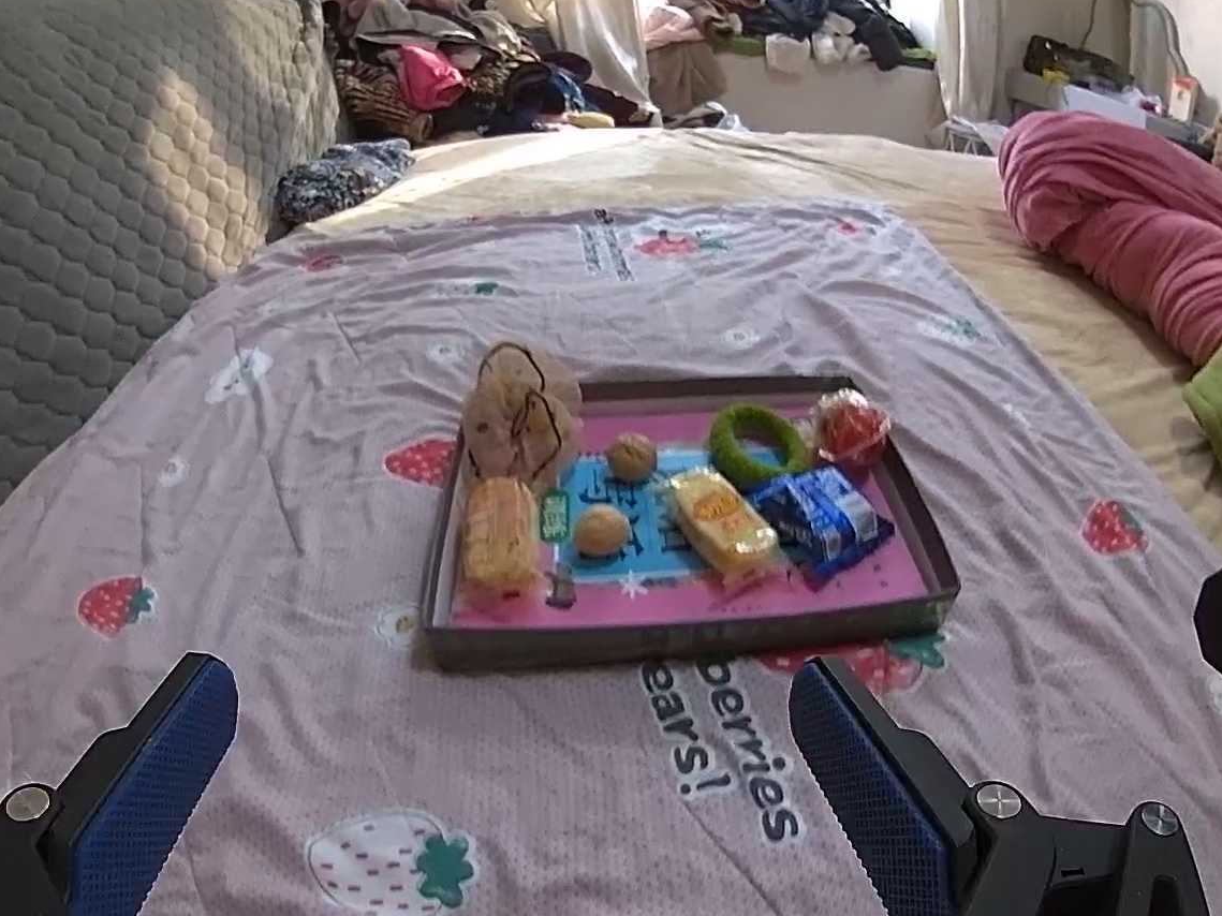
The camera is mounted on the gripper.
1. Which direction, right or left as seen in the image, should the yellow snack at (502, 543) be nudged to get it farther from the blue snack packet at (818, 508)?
left
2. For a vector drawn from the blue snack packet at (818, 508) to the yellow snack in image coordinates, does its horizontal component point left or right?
left
